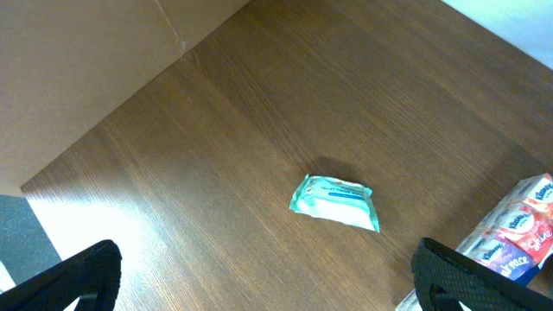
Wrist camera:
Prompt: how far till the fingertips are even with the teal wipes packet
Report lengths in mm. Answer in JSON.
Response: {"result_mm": 254}

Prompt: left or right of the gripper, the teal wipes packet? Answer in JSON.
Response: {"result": "right"}

